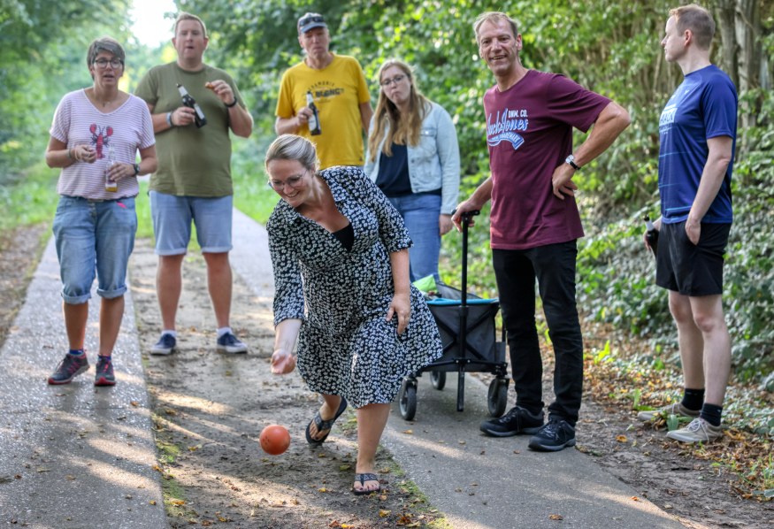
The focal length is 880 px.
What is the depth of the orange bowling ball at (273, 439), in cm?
407.8
